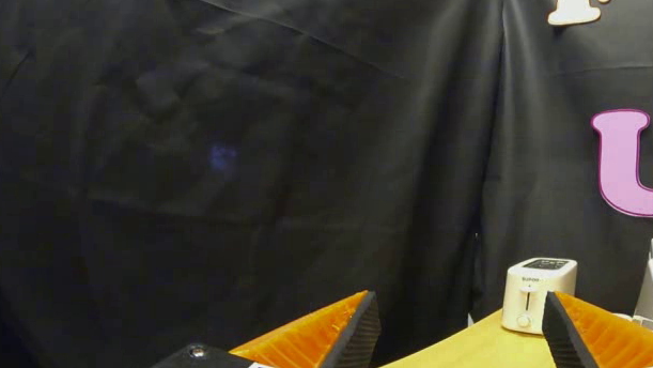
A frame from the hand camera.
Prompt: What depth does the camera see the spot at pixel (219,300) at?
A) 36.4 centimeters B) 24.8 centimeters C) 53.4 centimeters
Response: C

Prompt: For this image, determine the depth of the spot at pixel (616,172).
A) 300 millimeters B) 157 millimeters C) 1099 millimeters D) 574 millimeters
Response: D

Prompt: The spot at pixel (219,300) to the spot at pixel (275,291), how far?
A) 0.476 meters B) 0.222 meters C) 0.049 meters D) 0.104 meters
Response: D

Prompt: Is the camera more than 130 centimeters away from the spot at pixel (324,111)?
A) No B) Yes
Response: A

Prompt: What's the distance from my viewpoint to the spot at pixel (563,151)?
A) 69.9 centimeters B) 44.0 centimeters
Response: A

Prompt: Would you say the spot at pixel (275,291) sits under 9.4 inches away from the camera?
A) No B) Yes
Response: A

